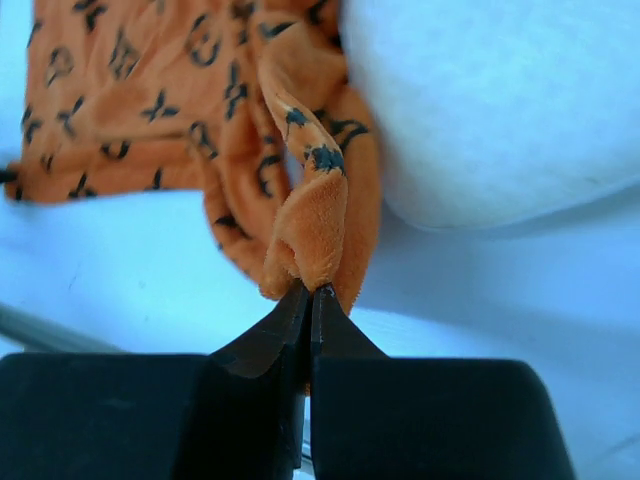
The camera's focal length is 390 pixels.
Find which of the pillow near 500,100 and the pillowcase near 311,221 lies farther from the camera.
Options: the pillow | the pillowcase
the pillow
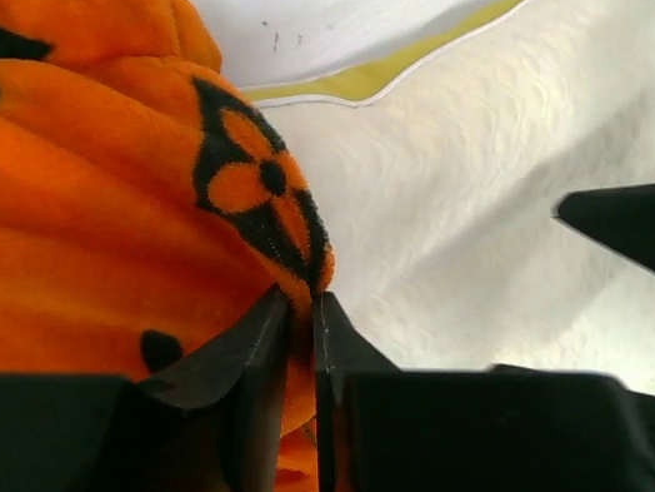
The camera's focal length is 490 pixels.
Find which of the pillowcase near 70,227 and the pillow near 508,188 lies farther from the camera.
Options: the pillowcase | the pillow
the pillow
